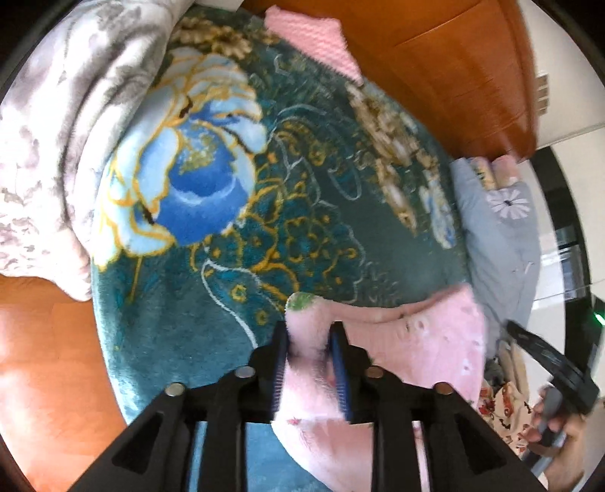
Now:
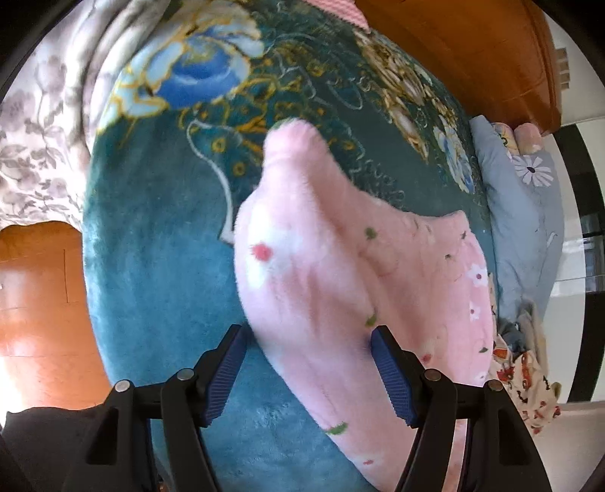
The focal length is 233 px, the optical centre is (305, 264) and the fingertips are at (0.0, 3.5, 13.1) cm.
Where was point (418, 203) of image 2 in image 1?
[409, 286]
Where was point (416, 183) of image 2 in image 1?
[406, 265]
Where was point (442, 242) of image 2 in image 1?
[435, 330]
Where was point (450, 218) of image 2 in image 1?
[443, 301]
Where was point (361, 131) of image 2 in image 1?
[360, 228]
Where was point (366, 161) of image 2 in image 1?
[367, 265]
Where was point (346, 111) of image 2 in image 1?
[347, 206]
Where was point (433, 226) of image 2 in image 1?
[426, 318]
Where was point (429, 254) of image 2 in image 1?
[422, 349]
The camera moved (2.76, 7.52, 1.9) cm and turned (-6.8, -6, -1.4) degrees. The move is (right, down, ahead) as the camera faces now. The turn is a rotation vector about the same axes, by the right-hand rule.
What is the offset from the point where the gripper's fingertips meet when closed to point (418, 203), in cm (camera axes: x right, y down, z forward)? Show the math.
Match in image 1: (409, 286)
Lens distortion: too large to triangulate
Estimated depth ≈ 25.6 cm
Right of the camera ≈ 14.0 cm
Down from the camera ≈ -7.5 cm
From the fingertips = (right, down, depth) - fingertips = (14.0, -7.5, 25.6) - (0.0, 3.5, 13.1) = (14.0, -11.0, 12.5) cm
Between the fingers? no
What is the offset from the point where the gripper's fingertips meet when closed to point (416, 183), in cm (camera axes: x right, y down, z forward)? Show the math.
Match in image 1: (406, 265)
Lens distortion: too large to triangulate
Estimated depth ≈ 26.2 cm
Right of the camera ≈ 14.3 cm
Down from the camera ≈ -10.4 cm
From the fingertips = (right, down, depth) - fingertips = (14.3, -10.4, 26.2) - (0.0, 3.5, 13.1) = (14.3, -13.9, 13.1) cm
Between the fingers? no
